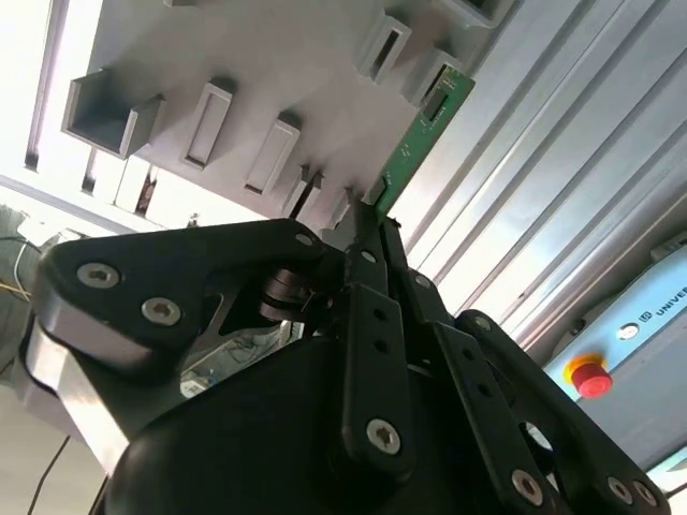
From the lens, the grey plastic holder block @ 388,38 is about 24.3 cm away.
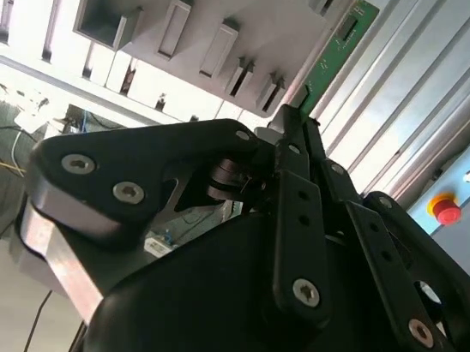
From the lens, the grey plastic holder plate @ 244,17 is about 32.2 cm away.
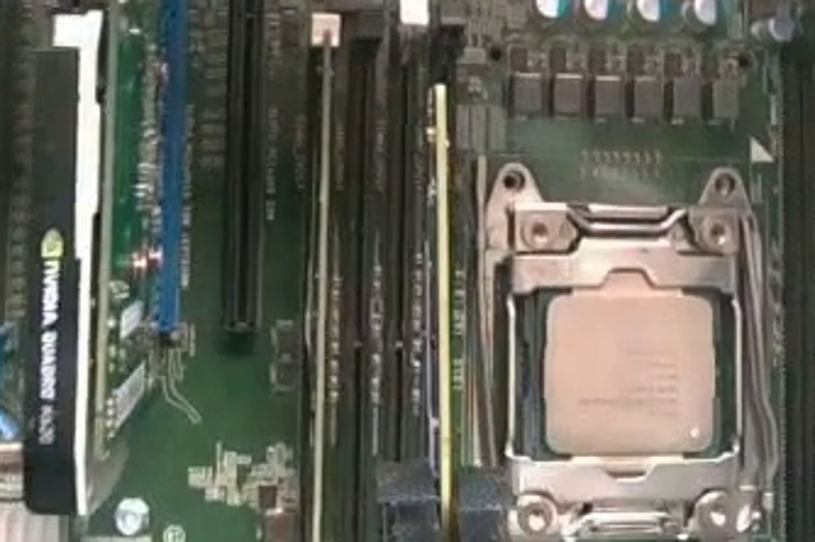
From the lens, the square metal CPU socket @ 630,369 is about 24.0 cm away.
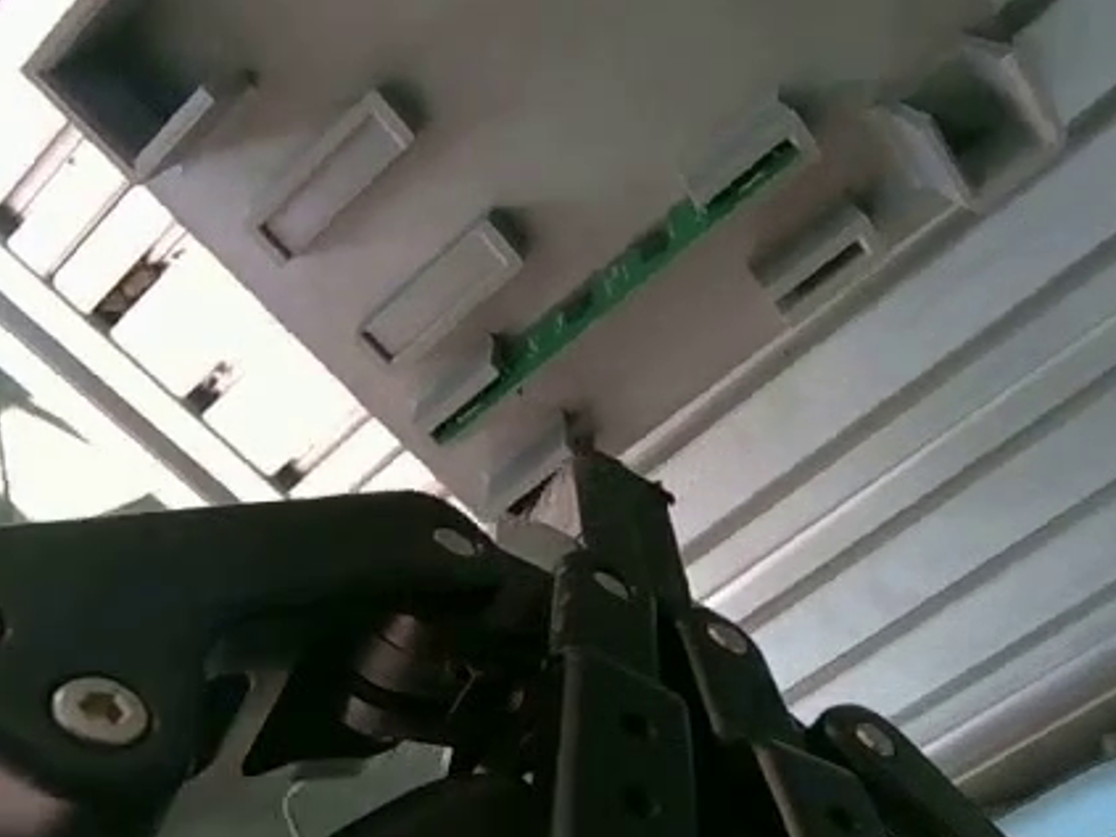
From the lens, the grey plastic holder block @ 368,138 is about 29.7 cm away.
